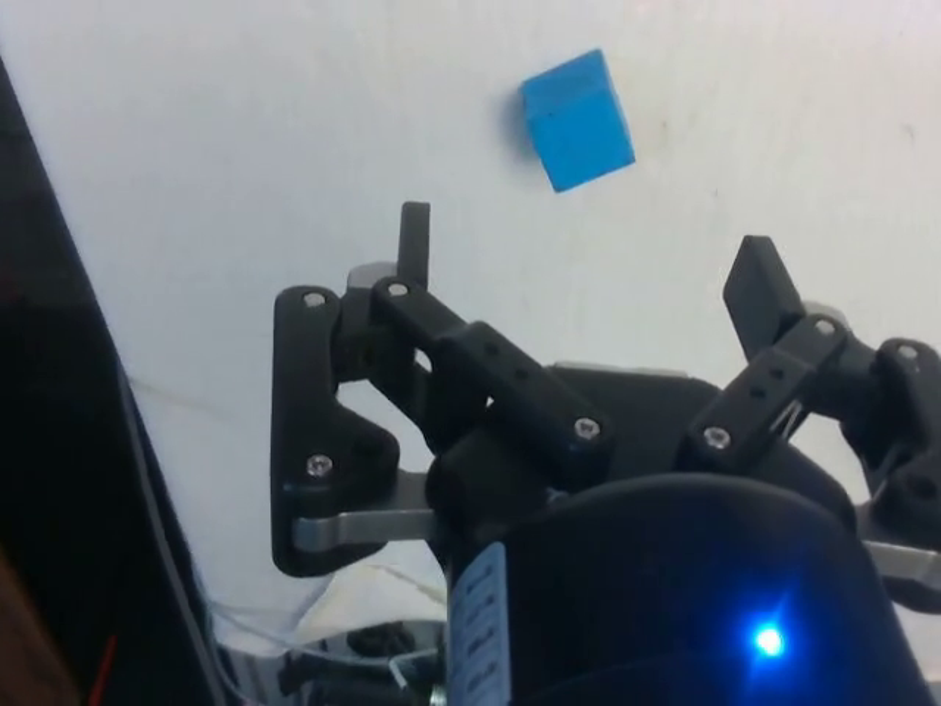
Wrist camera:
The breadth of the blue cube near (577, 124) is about 5.0 centimetres.
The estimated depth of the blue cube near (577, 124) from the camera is 48.9 centimetres.
